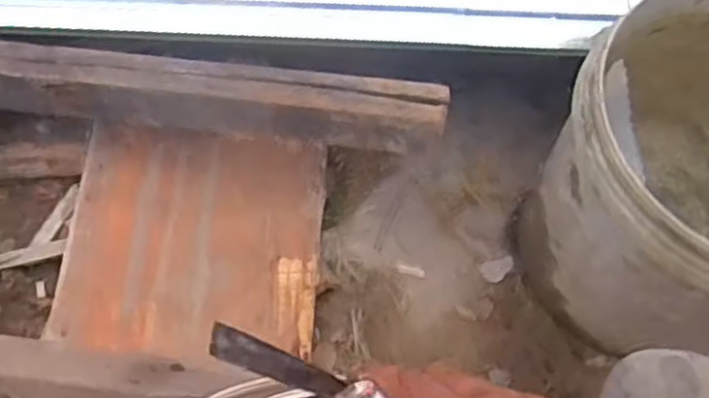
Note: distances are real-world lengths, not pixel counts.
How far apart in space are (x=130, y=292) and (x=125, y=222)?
0.084m

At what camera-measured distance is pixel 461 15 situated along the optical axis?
0.839m

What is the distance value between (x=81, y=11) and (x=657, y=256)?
62.1 cm

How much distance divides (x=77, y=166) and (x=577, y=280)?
600 millimetres

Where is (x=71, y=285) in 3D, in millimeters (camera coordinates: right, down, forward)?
(-331, 97, 904)

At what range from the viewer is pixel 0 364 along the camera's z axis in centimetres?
65.7

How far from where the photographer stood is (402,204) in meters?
1.009

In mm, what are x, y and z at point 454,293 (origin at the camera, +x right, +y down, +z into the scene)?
(118, 109, 974)

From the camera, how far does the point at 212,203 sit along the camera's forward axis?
36.52 inches

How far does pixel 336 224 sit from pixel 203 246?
0.174 metres

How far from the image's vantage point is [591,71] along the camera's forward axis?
0.710 metres

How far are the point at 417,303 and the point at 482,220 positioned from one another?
0.452 feet

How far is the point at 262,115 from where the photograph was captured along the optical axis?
789 millimetres

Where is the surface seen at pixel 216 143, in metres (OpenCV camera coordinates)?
(-0.169, -0.069, 0.933)

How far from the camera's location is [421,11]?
2.764 ft

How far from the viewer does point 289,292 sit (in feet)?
2.977

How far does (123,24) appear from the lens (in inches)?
32.59

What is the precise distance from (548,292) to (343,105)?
0.355m
